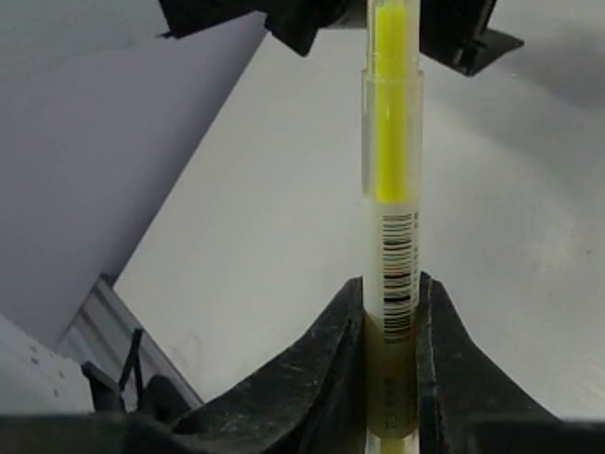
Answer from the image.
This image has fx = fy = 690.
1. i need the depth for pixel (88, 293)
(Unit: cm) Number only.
86
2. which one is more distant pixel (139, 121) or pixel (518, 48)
pixel (139, 121)
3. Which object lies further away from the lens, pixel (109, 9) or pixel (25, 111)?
pixel (25, 111)
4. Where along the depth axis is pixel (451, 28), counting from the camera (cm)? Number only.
43
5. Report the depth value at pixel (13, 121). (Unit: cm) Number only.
74
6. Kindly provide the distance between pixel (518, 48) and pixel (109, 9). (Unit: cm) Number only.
30
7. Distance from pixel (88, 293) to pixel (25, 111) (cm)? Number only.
23
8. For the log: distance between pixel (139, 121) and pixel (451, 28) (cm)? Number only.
47
